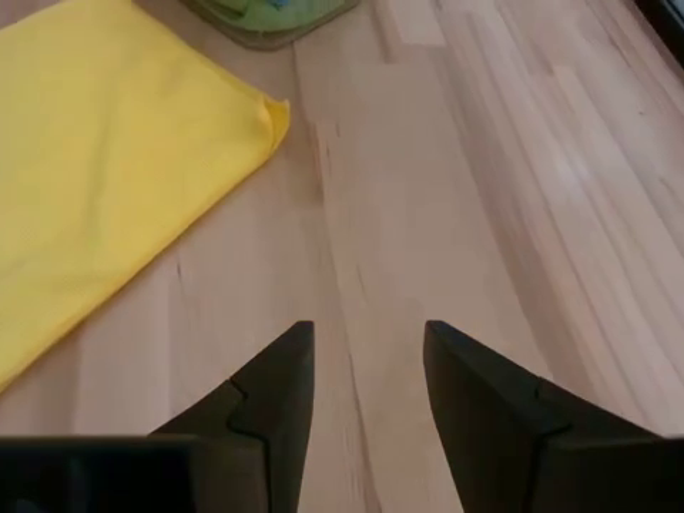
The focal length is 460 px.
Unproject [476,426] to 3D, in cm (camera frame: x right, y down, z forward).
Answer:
(2.3, 2.9, 7.9)

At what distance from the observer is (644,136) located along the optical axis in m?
0.393

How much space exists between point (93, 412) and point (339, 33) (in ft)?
1.071

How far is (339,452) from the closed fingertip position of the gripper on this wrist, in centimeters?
13.6

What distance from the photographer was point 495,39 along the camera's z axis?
0.421 metres

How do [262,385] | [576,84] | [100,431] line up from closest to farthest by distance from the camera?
[262,385]
[100,431]
[576,84]

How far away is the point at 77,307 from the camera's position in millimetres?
225

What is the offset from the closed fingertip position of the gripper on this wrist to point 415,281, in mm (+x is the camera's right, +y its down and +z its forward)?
(35, -5, 169)

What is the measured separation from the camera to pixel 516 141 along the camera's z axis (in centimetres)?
35.8

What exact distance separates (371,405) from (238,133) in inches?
7.29

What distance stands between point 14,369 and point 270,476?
0.202 metres

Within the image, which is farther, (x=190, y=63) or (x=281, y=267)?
(x=190, y=63)

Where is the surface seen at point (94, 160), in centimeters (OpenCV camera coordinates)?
(-14.8, -5.7, 27.4)

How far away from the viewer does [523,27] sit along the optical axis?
17.33 inches

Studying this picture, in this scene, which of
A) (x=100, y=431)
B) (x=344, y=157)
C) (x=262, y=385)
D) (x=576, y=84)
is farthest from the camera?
(x=576, y=84)

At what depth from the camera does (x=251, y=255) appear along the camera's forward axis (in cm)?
26.5

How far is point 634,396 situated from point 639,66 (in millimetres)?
337

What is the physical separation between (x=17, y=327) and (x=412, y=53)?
339mm

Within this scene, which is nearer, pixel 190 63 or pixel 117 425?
pixel 117 425

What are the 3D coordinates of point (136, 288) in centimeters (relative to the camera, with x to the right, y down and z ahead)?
(-10.8, 1.7, 24.1)

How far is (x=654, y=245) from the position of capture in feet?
1.090

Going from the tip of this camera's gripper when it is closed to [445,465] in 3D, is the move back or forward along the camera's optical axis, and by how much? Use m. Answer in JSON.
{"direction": "forward", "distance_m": 0.120}

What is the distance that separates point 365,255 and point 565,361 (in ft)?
0.431

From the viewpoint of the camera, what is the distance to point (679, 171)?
1.242 feet

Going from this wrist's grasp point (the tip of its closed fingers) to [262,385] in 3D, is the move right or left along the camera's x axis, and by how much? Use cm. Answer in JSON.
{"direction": "left", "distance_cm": 2.1}

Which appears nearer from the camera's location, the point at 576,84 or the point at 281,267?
the point at 281,267

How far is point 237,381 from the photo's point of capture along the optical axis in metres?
0.073
